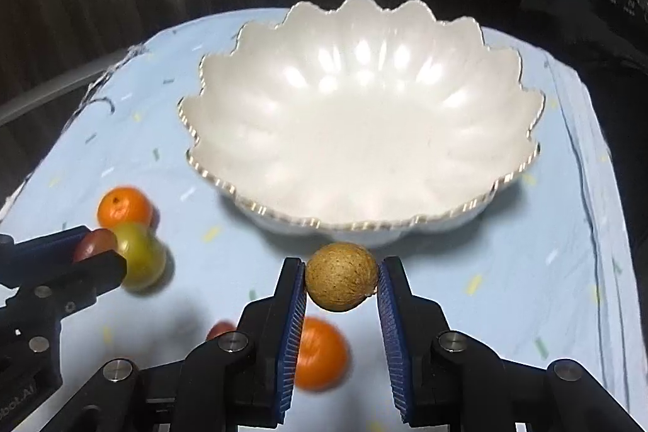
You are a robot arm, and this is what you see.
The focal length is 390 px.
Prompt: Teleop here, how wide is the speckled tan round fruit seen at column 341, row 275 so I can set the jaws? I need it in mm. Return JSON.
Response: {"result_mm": 22}

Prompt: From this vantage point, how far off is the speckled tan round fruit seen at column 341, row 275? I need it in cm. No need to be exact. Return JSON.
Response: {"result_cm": 11}

